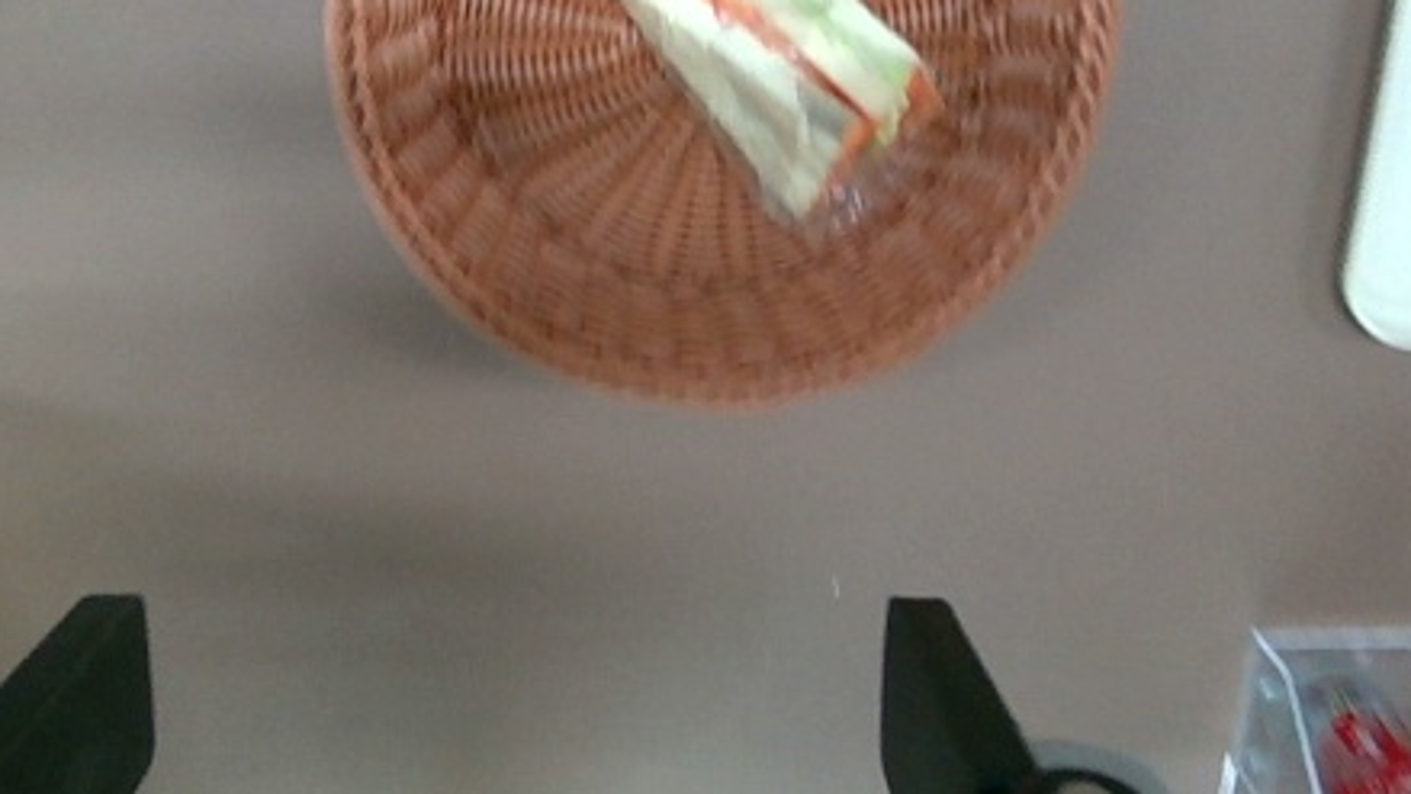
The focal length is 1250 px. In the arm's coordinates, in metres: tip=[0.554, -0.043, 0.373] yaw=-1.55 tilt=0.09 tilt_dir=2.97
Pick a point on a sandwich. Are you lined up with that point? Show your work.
Sandwich: pixel (753, 43)
Spot straight below the gripper: (600, 118)
Gap right in the image: about 0.055 m
Gap up in the image: about 0.041 m
Image right, in the arm's axes = (cos(yaw), sin(yaw)) = (cos(-1.55), sin(-1.55)) = (0.021, -1.000)
Image up, in the arm's axes = (-sin(yaw), cos(yaw)) = (1.000, 0.021)
Move = gap right * image right + gap up * image up = 0.055 * (0.021, -1.000) + 0.041 * (1.000, 0.021) = (0.042, -0.054) m
Goal = tip + move = (0.554, -0.043) + (0.042, -0.054) = (0.596, -0.097) m
Length of the move = sqrt(0.042^2 + (-0.054)^2) = 0.068 m
Lined up (within 0.02 m)? 0.068 >= 0.02, so no
